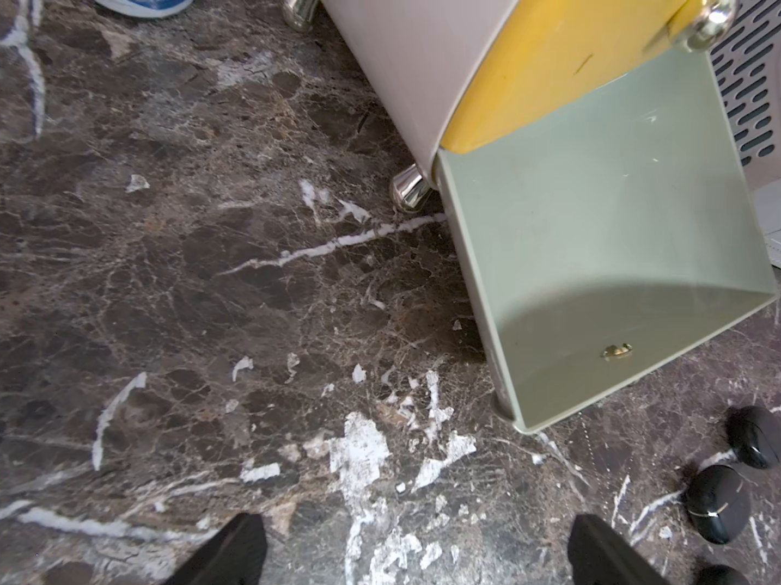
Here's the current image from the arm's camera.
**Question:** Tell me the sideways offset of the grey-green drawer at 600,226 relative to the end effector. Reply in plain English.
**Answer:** To be in line with the grey-green drawer at 600,226, the fingertips should slide 120 millimeters to the right.

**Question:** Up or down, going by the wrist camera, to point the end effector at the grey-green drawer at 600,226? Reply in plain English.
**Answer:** Per the wrist feed, pointing the jaws at the grey-green drawer at 600,226 needs a move up.

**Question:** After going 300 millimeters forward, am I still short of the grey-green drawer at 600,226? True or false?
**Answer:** False

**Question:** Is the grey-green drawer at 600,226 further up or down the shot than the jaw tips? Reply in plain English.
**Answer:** In the shot, the grey-green drawer at 600,226 appears further up.

